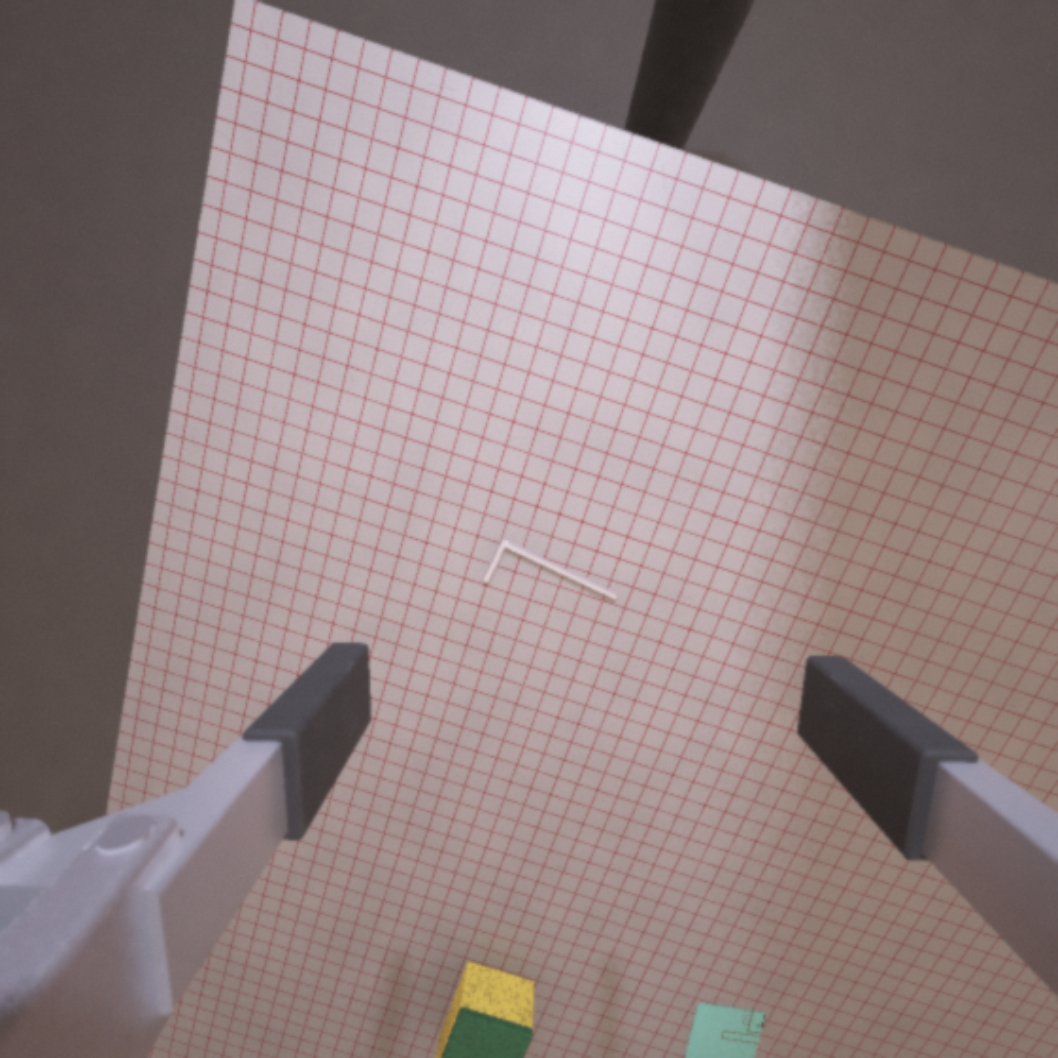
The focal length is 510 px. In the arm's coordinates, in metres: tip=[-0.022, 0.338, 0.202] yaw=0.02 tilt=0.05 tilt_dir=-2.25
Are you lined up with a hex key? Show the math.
Hex key: pixel (545, 563)
Spot straight below the gripper: (564, 503)
Error right in the picture ≈ -0.012 m
Error up in the picture ≈ -0.039 m
Picture right, in the arm's axes = (cos(yaw), sin(yaw)) = (cos(0.02), sin(0.02)) = (1.000, 0.020)
Picture up, in the arm's axes = (-sin(yaw), cos(yaw)) = (-0.020, 1.000)
Move = error right * picture right + error up * picture up = -0.012 * (1.000, 0.020) + (-0.039) * (-0.020, 1.000) = (-0.011, -0.039) m
Target = tip + move = (-0.022, 0.338) + (-0.011, -0.039) = (-0.033, 0.299) m
Length of the move = sqrt((-0.011)^2 + (-0.039)^2) = 0.041 m
Lined up (within 0.02 m)? 0.041 >= 0.02, so no
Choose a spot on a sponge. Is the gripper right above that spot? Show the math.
Sponge: pixel (488, 1015)
Spot straight below the gripper: (564, 503)
Error right in the picture ≈ -0.043 m
Error up in the picture ≈ -0.375 m
Picture right, in the arm's axes = (cos(yaw), sin(yaw)) = (cos(0.02), sin(0.02)) = (1.000, 0.020)
Picture up, in the arm's axes = (-sin(yaw), cos(yaw)) = (-0.020, 1.000)
Move = error right * picture right + error up * picture up = -0.043 * (1.000, 0.020) + (-0.375) * (-0.020, 1.000) = (-0.035, -0.376) m
Target = tip + move = (-0.022, 0.338) + (-0.035, -0.376) = (-0.057, -0.038) m
Length of the move = sqrt((-0.035)^2 + (-0.376)^2) = 0.378 m
Lined up (within 0.02 m)? 0.378 >= 0.02, so no
